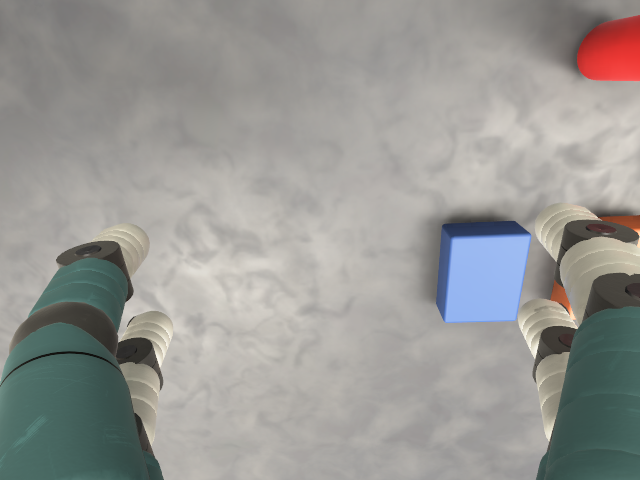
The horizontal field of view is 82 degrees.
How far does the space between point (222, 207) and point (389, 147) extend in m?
0.143

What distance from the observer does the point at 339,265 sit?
32.6 centimetres

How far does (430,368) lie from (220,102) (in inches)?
12.16

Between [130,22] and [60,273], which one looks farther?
[130,22]

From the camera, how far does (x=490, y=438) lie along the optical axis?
40.5cm

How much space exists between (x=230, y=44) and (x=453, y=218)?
0.214m

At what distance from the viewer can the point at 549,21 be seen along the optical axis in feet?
0.808

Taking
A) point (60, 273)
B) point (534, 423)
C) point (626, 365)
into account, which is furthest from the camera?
point (534, 423)

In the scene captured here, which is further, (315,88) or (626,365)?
(315,88)

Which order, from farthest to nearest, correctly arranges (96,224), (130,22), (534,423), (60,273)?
(534,423)
(96,224)
(130,22)
(60,273)

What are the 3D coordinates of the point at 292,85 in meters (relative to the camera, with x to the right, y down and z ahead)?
(-0.020, -0.112, 0.269)

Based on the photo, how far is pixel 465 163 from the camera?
28.6 cm

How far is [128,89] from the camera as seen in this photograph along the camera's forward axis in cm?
27.4

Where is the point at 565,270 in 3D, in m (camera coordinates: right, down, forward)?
(0.062, 0.008, 0.093)

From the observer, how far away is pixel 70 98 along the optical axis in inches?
10.96

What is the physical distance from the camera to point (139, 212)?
31.4cm

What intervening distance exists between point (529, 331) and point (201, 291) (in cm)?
28.3

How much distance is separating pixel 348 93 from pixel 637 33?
167 millimetres

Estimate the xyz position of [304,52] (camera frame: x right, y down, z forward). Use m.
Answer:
(-0.011, -0.131, 0.260)

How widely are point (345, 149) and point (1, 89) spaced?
10.31 inches

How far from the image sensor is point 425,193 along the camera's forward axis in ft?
0.975

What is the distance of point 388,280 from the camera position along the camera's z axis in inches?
13.01
